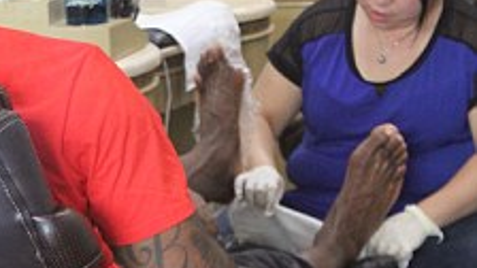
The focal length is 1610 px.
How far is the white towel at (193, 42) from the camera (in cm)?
342.8
